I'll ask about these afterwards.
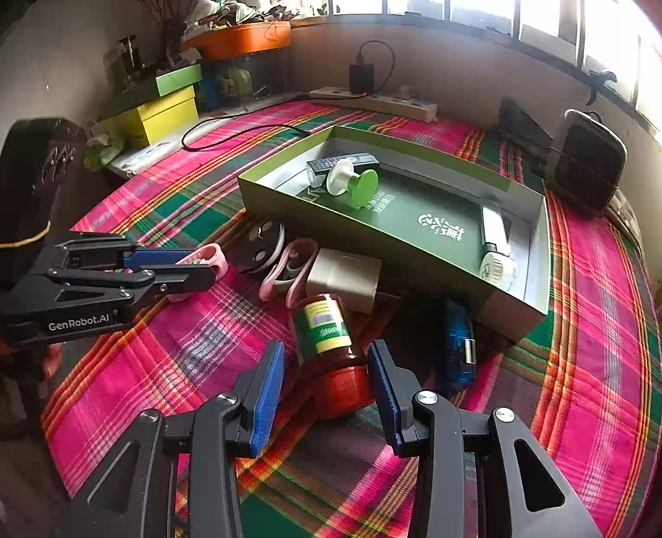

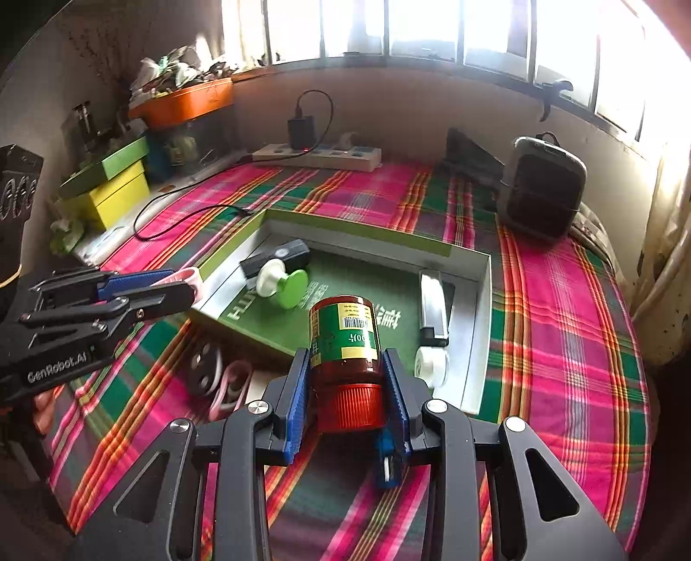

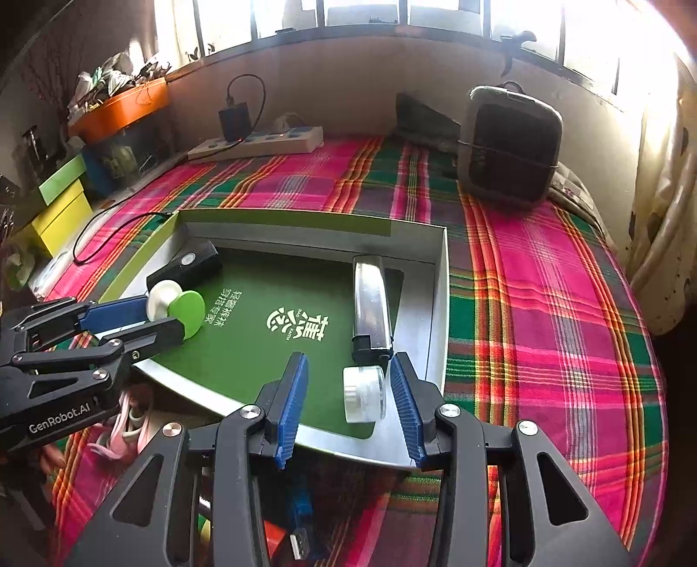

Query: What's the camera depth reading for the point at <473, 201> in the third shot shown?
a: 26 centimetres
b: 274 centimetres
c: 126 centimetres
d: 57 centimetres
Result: a
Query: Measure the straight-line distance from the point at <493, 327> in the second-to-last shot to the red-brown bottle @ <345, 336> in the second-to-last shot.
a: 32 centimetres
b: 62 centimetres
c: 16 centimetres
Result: c
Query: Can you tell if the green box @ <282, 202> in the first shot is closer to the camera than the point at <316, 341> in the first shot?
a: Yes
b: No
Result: b
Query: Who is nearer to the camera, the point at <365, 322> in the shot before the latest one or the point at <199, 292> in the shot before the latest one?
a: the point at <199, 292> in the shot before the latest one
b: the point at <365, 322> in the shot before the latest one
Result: b
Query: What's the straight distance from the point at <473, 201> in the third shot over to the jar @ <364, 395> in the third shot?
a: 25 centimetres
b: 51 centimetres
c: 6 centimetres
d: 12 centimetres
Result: a
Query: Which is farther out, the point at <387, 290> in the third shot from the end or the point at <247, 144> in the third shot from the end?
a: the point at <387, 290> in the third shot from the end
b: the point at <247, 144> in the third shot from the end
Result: b
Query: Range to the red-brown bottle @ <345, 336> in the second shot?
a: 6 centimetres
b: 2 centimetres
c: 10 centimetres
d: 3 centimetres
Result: c
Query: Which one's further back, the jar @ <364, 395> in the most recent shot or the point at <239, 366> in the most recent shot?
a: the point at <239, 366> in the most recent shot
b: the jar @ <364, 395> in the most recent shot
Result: a
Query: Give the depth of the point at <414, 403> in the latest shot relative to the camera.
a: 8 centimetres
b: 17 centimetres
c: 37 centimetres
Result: a
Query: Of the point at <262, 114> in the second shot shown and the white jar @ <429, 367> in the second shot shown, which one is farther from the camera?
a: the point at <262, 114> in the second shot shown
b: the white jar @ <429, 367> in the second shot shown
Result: a
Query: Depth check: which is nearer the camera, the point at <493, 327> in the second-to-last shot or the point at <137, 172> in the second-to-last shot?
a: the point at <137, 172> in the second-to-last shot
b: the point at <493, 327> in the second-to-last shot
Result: b
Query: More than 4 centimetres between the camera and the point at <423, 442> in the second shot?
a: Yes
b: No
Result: a
